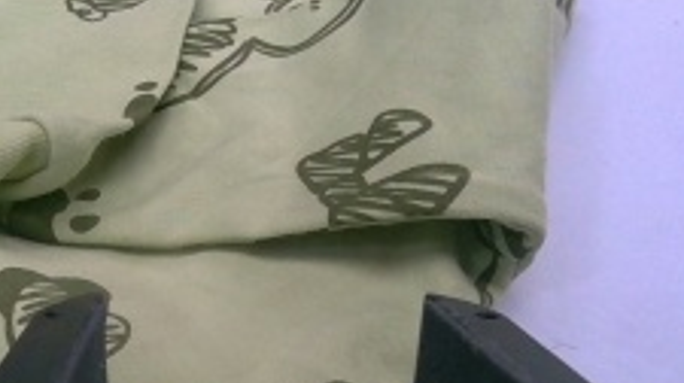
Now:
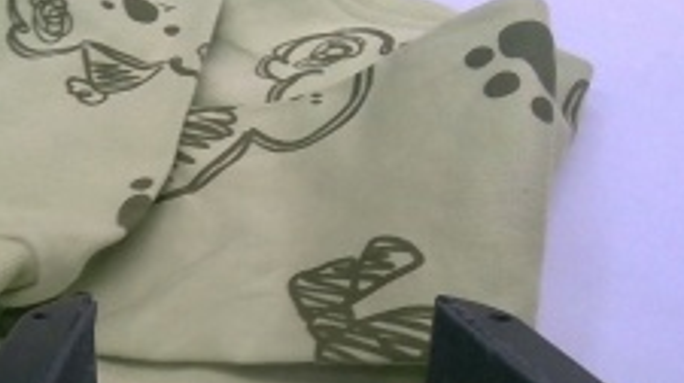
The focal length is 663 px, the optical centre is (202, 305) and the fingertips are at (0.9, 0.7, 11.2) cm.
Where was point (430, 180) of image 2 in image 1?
[433, 57]
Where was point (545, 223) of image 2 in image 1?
[548, 87]
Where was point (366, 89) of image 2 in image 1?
out of view
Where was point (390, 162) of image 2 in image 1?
[392, 48]
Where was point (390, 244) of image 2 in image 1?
[397, 116]
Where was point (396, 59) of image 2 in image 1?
out of view
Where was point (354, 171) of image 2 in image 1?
[356, 61]
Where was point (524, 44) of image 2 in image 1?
out of view
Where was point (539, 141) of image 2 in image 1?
[539, 11]
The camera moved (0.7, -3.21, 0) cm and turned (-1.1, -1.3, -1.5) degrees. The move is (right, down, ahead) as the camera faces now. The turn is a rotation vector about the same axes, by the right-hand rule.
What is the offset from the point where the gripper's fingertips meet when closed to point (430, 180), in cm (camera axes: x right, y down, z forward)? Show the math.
Same point in image 1: (433, 57)
Lens distortion: small
Without the rotation = (433, 57) rotated by (1.1, 1.3, 1.5) degrees = (458, 47)
Disparity in y = 47 - 180 = -133 px
Pixels from centre = 47 - 305 = -258 px
Depth = (focal length * move down - pixels from centre * move ahead) / disparity = (663 * (-3.21) - (-258) * 0) / (-133) = (-2128.23 - 0) / (-133) = -2128.23 / (-133) = 16.0 cm
Right of the camera = (x - centre x) * depth / focal length = (430 - 202) * 16.0 / 663 = 5.5 cm
Down from the camera = (y - centre y) * depth / focal length = (180 - 305) * 16.0 / 663 = -3.0 cm
Offset = (right, down, depth) - fingertips = (5.5, -3.0, 16.0) - (0.9, 0.7, 11.2) = (4.6, -3.7, 4.8) cm
Between the fingers? no
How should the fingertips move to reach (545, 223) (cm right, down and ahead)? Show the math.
Same point in image 1: (548, 87)
Lens distortion: small
Without the rotation = (548, 87) rotated by (1.1, 1.3, 1.5) degrees = (576, 80)
Disparity in y = 80 - 223 = -143 px
Pixels from centre = 80 - 305 = -225 px
Depth = (focal length * move down - pixels from centre * move ahead) / disparity = (663 * (-3.21) - (-225) * 0) / (-143) = (-2128.23 - 0) / (-143) = -2128.23 / (-143) = 14.9 cm
Right of the camera = (x - centre x) * depth / focal length = (545 - 202) * 14.9 / 663 = 7.7 cm
Down from the camera = (y - centre y) * depth / focal length = (223 - 305) * 14.9 / 663 = -1.8 cm
Offset = (right, down, depth) - fingertips = (7.7, -1.8, 14.9) - (0.9, 0.7, 11.2) = (6.8, -2.5, 3.7) cm
Between the fingers? no
